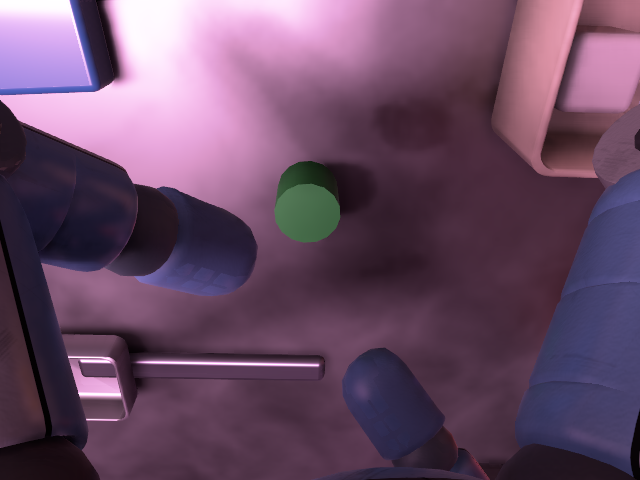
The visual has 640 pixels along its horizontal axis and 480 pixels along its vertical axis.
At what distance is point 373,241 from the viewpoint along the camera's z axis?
222 mm

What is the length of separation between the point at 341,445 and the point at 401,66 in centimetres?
22.5

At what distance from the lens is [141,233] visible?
0.297 ft

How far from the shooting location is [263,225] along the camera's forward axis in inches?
8.55

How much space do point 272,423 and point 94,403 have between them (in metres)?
0.099

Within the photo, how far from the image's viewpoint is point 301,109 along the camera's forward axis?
0.626 ft

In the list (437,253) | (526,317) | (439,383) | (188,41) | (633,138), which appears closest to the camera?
(633,138)

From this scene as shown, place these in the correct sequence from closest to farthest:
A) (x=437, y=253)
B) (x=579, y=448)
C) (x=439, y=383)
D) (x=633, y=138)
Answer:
1. (x=579, y=448)
2. (x=633, y=138)
3. (x=437, y=253)
4. (x=439, y=383)

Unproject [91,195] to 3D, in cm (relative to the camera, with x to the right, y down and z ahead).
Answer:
(-3.9, -0.8, 8.1)

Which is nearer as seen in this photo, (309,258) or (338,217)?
(338,217)

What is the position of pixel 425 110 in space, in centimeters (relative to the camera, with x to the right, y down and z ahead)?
(4.2, -5.2, 19.2)

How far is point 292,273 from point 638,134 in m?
0.174

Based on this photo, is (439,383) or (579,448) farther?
(439,383)

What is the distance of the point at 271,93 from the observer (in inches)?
7.39

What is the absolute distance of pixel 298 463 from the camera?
304 millimetres

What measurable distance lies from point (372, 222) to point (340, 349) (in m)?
0.078

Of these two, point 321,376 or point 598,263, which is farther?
point 321,376

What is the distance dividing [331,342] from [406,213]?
0.083 m

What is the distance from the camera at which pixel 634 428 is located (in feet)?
0.153

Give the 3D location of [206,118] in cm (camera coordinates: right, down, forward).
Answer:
(-4.6, -4.9, 19.2)

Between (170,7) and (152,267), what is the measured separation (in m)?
0.119

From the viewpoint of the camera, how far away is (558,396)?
5.3 centimetres

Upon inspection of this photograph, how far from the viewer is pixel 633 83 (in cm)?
15.9
